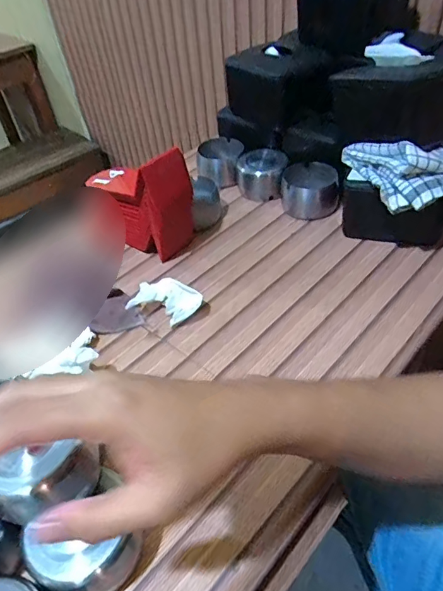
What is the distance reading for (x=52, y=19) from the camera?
56.91 inches

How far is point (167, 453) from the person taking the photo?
0.731 feet

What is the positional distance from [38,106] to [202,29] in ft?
3.31

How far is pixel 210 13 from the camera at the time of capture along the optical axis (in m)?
0.98

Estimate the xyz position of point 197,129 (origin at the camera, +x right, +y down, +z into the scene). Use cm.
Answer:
(-6.6, -46.5, 124.8)

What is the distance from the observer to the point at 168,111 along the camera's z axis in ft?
4.32

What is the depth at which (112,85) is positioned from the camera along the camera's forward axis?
1.44 m

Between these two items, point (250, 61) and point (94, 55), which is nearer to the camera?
point (250, 61)

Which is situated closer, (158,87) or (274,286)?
(274,286)

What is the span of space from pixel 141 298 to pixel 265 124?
37.0cm

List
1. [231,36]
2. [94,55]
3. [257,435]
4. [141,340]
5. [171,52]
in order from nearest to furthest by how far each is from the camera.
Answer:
[257,435] < [141,340] < [231,36] < [171,52] < [94,55]

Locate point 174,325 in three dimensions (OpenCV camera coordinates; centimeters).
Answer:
(-5.5, 3.5, 52.0)

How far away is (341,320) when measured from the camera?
1.629 ft

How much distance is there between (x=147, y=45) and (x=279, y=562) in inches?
49.52

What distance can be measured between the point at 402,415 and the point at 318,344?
182 mm

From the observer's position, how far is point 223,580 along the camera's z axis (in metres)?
0.33

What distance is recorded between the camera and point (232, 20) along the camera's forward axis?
952 mm

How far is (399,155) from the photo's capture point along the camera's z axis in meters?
0.50

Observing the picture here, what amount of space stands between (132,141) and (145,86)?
25.1cm

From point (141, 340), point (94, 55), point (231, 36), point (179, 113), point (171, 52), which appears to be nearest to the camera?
point (141, 340)

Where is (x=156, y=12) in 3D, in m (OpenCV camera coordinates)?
(-0.162, -0.707, 1.113)

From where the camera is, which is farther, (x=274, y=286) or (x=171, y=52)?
(x=171, y=52)

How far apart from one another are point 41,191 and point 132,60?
0.48 m
